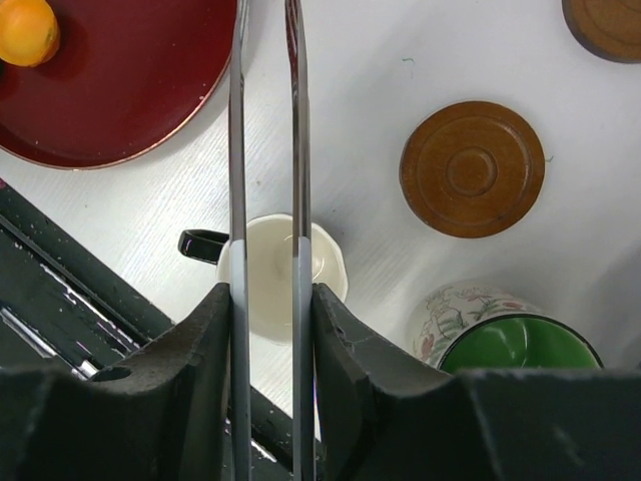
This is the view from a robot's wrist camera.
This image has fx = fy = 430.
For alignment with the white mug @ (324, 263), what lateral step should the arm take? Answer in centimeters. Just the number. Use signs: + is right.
3.1
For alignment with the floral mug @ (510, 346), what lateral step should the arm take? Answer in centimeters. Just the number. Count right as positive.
16.0
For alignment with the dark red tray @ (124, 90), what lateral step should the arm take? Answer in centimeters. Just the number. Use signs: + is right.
-13.5
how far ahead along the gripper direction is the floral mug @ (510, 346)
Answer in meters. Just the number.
0.048
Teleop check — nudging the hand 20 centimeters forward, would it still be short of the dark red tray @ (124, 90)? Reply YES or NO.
YES
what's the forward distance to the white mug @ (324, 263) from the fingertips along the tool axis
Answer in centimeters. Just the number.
7.9
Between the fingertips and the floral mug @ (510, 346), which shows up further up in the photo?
the fingertips
